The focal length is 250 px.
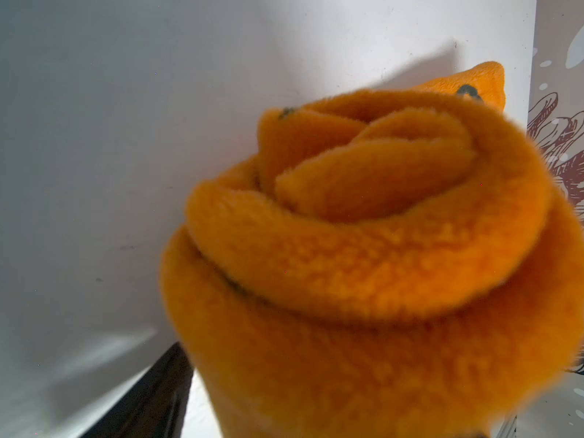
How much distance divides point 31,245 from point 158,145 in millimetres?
47

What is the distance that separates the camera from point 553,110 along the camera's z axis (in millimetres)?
394

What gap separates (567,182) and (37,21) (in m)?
0.608

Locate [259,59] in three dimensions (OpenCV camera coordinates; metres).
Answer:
(-0.015, -0.066, 0.108)

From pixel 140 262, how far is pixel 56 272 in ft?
0.077

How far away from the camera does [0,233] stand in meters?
0.068

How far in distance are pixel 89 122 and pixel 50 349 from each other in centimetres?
7.0

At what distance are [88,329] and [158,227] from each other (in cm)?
3.9

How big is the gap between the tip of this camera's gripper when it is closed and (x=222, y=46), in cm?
11.7

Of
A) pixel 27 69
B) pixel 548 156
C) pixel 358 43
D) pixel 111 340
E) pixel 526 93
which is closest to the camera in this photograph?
pixel 27 69

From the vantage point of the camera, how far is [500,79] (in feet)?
0.630

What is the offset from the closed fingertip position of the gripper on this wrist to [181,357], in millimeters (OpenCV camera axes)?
(-36, -4, -12)

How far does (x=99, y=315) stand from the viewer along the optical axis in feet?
0.278

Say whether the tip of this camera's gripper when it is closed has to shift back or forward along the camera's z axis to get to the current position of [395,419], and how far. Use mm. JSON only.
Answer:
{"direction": "back", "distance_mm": 54}

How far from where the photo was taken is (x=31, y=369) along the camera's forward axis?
7.6 centimetres

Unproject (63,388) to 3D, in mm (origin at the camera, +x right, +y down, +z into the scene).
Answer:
(-77, 53, 81)

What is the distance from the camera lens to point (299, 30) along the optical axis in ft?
0.386

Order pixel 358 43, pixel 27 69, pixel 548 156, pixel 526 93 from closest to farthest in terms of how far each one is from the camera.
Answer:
pixel 27 69 < pixel 358 43 < pixel 526 93 < pixel 548 156

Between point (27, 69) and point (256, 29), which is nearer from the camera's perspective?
point (27, 69)

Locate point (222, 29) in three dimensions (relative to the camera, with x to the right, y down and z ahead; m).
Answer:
(-0.028, -0.071, 0.097)

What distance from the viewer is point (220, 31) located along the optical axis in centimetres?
9.6

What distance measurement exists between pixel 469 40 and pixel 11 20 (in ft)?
1.012

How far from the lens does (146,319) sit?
0.094 m

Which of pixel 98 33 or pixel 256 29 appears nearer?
pixel 98 33

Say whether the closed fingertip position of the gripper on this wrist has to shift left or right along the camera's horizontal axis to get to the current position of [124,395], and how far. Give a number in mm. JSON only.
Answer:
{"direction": "left", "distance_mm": 42}

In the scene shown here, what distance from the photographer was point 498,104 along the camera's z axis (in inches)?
7.75
